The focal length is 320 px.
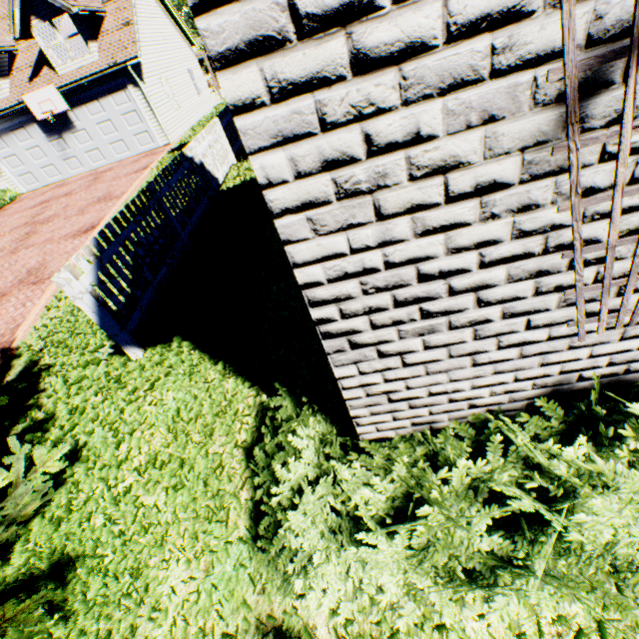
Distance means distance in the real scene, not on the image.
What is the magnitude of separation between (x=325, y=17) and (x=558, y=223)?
43.2 inches

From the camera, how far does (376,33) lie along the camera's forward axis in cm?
87

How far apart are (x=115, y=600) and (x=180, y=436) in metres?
1.45

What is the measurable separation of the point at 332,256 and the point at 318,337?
1.73 metres

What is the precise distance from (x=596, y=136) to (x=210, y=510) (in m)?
3.64

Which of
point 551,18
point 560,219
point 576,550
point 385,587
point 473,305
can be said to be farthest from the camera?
point 385,587

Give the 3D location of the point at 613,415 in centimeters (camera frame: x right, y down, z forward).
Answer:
(170, 56, 184)

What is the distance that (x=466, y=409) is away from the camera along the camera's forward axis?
2.17 metres

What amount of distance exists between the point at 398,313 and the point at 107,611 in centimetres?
369

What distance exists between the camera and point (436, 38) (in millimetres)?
882

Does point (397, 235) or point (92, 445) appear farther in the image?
point (92, 445)

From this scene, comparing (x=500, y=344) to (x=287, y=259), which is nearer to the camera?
(x=500, y=344)

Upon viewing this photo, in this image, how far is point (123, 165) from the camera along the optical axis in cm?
1639

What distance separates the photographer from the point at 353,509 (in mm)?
2166

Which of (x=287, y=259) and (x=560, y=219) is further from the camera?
(x=287, y=259)

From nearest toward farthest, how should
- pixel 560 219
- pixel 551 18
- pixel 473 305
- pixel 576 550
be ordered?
pixel 551 18
pixel 560 219
pixel 473 305
pixel 576 550

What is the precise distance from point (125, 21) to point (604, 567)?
22.1m

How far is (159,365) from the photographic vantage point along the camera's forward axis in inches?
164

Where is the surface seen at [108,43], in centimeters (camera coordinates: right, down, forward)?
(-960, -1256, 1453)

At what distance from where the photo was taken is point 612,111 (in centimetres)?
101

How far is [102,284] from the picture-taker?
13.3 ft

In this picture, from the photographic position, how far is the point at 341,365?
1827mm

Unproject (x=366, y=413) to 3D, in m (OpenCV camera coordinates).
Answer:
(0.32, 0.64, 2.18)
